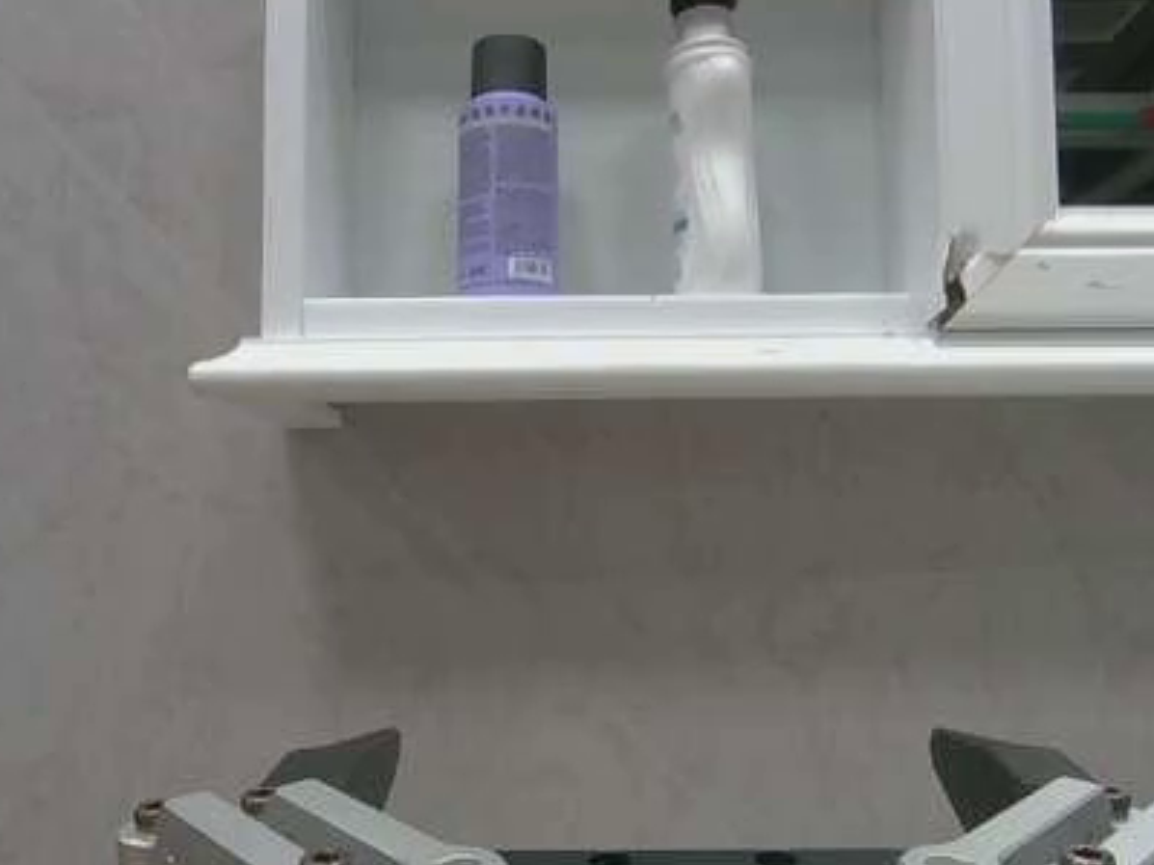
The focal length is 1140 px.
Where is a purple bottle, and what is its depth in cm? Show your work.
Pixel: (507, 169)
Edge pixels: (507, 36), (507, 293)
Apparent size = 293 - 36 = 257 px
Actual size ≈ 11.6 cm
Distance = focal length × actual size / apparent size = 1140 × 11.6 / 257 = 51.5 cm
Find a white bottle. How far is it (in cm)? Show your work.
Pixel: (712, 151)
Edge pixels: (671, 139), (752, 136)
Apparent size = √((752 - 671)² + (139 - 136)²) = 81 px
Actual size ≈ 3.6 cm
Distance = focal length × actual size / apparent size = 1140 × 3.6 / 81 = 50.7 cm
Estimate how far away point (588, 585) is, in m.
0.560
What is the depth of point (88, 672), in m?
0.559
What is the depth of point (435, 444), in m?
0.565
